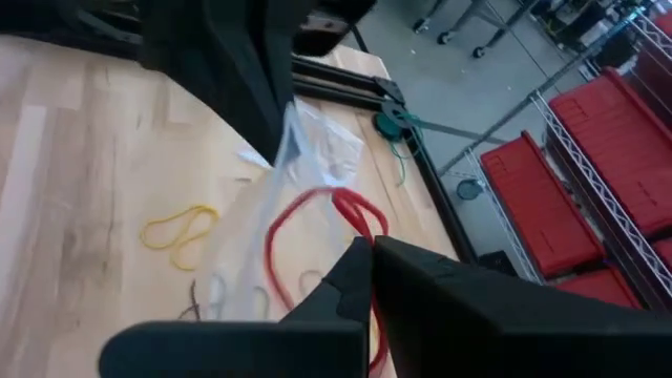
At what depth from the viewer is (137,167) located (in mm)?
357

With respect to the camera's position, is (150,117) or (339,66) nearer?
(150,117)

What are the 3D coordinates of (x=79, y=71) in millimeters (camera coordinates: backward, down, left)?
(-384, -136, 295)

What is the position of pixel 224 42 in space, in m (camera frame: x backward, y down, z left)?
(-0.132, -0.058, 0.044)

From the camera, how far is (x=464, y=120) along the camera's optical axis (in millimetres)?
2632

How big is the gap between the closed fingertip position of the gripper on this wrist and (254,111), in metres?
0.075

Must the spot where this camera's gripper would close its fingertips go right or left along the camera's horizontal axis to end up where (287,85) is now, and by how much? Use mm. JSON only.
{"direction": "left", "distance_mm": 33}

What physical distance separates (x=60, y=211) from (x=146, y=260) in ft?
0.279

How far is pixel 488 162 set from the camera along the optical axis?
144.6cm

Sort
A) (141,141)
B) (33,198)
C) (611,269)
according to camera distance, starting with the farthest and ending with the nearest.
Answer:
(611,269) → (141,141) → (33,198)

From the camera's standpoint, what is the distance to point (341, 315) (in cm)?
6.0

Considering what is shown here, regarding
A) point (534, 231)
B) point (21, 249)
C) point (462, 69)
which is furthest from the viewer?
point (462, 69)

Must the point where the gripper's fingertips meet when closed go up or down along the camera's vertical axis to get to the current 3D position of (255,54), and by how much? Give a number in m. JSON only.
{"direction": "up", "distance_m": 0.076}

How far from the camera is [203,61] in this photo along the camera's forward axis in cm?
14.9

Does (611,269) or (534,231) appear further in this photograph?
(534,231)

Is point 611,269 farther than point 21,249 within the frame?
Yes

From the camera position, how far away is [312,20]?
0.194 metres

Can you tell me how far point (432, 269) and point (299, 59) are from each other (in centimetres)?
57.6

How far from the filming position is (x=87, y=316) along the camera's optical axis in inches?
10.63

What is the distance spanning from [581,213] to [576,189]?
88 mm

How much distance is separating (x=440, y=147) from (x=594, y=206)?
1.163 metres

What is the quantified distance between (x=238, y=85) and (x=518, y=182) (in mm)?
1434

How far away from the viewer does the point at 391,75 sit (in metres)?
2.447

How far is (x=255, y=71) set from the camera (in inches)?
5.50

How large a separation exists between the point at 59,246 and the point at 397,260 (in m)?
0.325

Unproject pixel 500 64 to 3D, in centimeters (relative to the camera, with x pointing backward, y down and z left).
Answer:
(-390.7, -146.8, -189.2)

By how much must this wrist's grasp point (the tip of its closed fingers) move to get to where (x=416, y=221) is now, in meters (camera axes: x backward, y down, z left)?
(-0.425, 0.028, -0.114)
